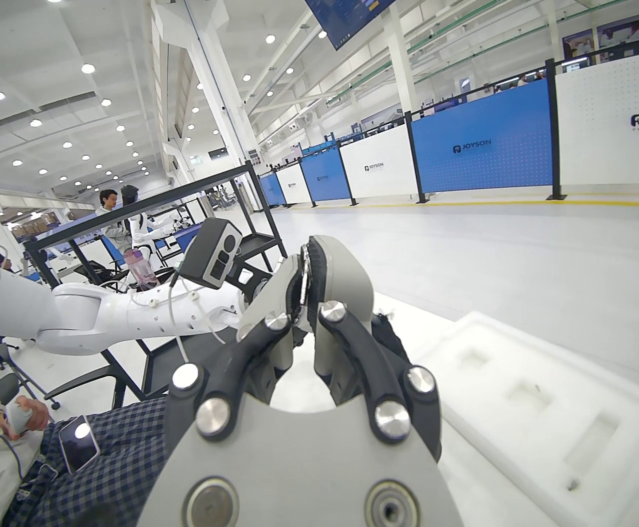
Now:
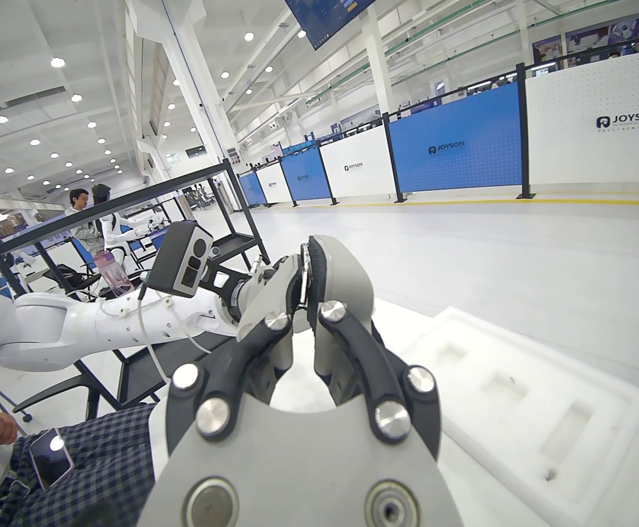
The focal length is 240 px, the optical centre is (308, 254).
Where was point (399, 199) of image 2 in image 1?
[421, 200]
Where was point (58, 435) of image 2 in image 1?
[85, 422]
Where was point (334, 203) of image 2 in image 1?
[354, 204]
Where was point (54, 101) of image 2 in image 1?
[85, 105]
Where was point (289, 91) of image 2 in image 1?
[310, 92]
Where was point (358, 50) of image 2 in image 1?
[379, 48]
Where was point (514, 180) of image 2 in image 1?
[544, 180]
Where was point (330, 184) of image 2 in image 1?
[349, 185]
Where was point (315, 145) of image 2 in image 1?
[335, 145]
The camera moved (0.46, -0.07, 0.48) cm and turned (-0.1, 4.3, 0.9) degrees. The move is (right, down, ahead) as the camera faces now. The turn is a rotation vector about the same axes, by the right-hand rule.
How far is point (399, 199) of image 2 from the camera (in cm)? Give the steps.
In image 1: (421, 200)
Lens distortion: small
With the camera's turn undone = (421, 200) rotated by (0.1, -4.3, -0.9) degrees = (399, 200)
Shift in y = 200 − 199 = 1 px, too small to triangulate
Depth ≈ 377.2 cm
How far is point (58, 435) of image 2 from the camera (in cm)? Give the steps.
In image 1: (85, 422)
Lens distortion: too large to triangulate
Depth ≈ 54.6 cm
